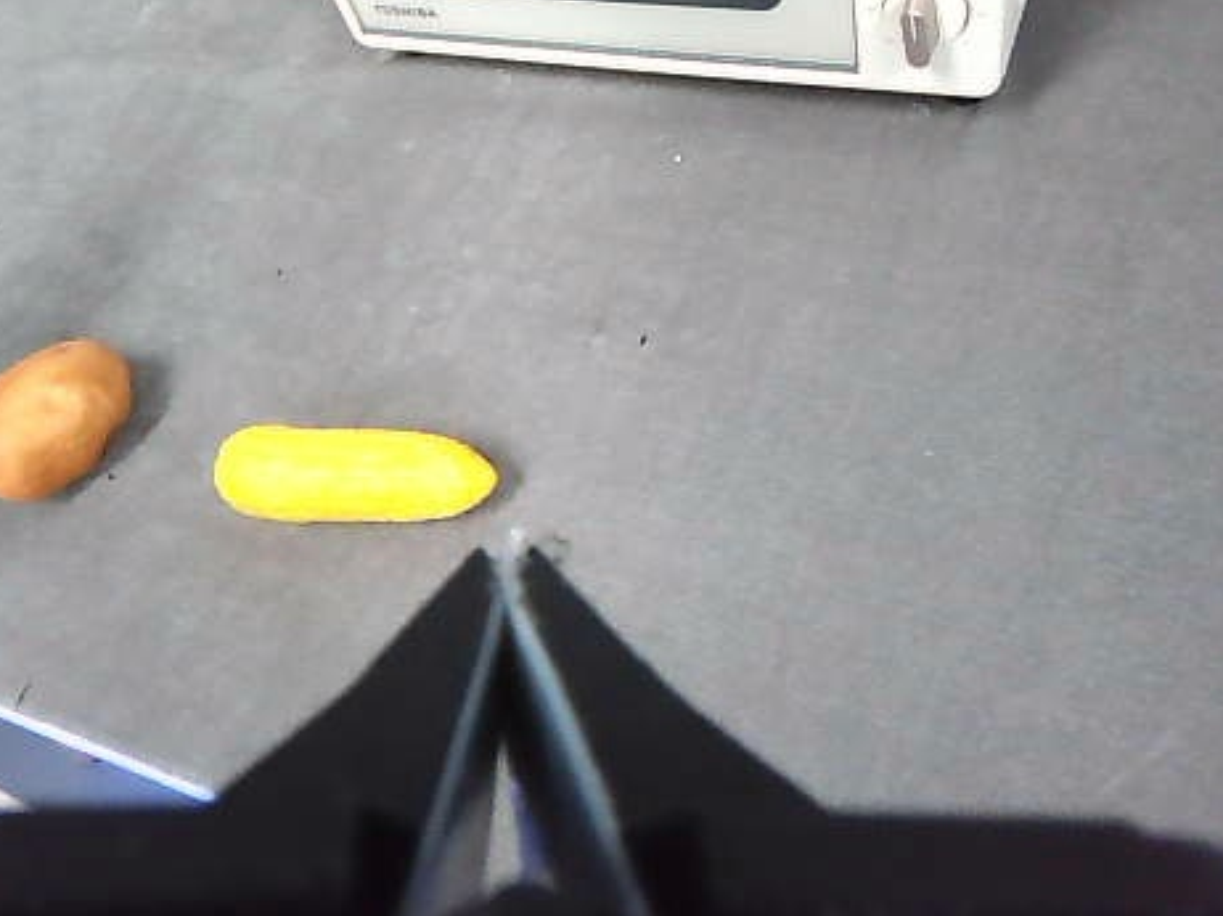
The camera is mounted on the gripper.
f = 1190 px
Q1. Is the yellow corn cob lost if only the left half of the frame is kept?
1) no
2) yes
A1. 1

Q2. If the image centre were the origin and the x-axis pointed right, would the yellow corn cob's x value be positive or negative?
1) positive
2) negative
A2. 2

